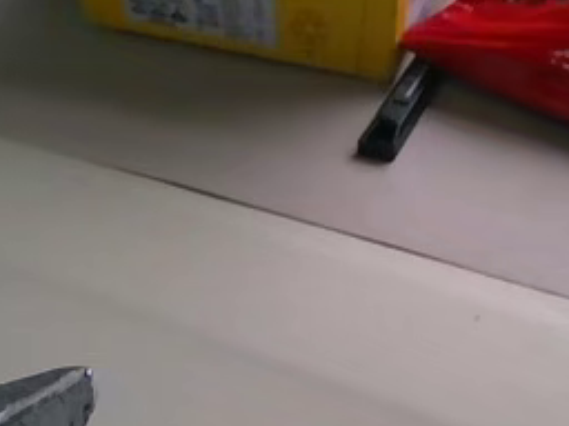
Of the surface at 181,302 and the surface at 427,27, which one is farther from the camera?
It would be the surface at 427,27.
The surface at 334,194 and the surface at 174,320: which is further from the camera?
The surface at 334,194 sits farther back.
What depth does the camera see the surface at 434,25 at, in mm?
The surface at 434,25 sits about 340mm away.
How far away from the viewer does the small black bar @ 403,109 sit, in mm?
That's 321mm.
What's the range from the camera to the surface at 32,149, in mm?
Roughly 322mm from the viewpoint.
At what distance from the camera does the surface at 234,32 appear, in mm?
Approximately 363mm.
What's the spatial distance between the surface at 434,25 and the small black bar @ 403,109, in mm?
They're about 42mm apart.
